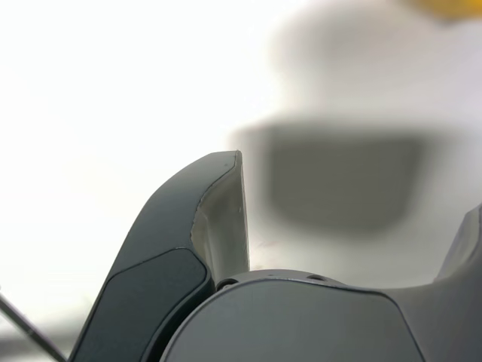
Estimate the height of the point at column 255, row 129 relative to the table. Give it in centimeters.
0.0
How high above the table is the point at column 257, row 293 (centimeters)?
13.6
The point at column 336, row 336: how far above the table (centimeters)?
14.5
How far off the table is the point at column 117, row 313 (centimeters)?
14.0
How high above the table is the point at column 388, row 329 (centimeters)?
14.3
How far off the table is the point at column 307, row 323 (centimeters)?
14.3
